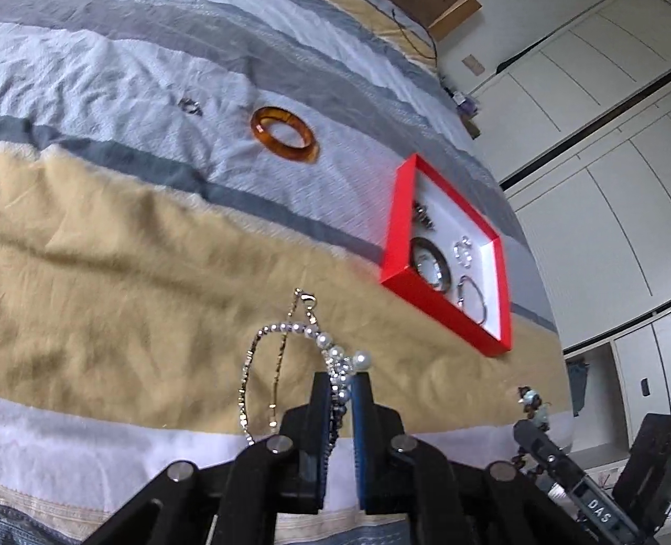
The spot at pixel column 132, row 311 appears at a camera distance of 0.15 m.
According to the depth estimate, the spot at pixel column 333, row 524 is 0.16 m from the camera.
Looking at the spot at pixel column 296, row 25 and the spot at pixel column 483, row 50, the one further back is the spot at pixel column 483, row 50.
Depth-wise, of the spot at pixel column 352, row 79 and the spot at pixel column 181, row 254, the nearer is the spot at pixel column 181, row 254.
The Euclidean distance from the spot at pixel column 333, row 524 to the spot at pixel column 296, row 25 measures 0.78 m.
